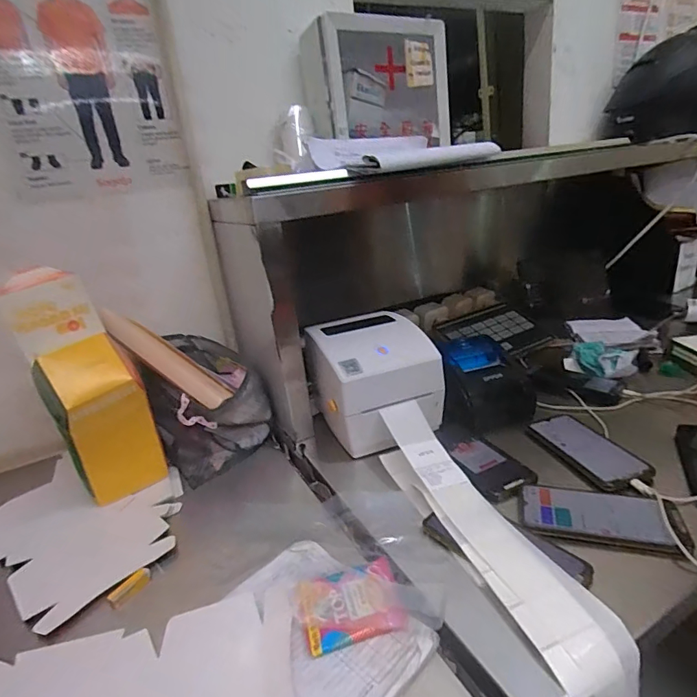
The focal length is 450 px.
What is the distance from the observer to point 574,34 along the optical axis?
118.0 cm

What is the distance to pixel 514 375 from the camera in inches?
30.13

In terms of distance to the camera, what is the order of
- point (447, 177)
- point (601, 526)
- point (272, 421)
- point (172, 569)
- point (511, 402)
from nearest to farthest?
point (601, 526) → point (172, 569) → point (511, 402) → point (272, 421) → point (447, 177)

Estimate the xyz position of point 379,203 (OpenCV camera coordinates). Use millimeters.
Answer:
(85, -402, 1235)

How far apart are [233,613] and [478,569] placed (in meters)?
0.266

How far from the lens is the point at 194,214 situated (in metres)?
0.863

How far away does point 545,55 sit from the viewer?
120.3 cm

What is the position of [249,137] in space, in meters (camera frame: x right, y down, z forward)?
(-0.196, -0.415, 0.879)

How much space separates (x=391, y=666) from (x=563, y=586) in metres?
0.184

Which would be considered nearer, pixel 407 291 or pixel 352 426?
pixel 352 426

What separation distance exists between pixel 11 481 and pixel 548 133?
1.552 m

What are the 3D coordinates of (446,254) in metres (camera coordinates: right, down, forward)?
(0.289, -0.278, 1.315)

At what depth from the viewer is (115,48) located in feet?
2.434

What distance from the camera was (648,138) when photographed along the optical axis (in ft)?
4.179

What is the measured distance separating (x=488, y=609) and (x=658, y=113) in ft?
4.647

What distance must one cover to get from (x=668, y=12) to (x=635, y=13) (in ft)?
0.774

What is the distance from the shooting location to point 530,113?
1315 millimetres

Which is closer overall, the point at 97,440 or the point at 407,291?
the point at 97,440

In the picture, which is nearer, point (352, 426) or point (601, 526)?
point (601, 526)

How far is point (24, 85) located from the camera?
0.684 meters

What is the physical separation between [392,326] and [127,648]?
0.546m

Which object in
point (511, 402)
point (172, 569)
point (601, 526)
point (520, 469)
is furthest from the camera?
point (511, 402)

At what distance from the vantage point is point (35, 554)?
605 millimetres
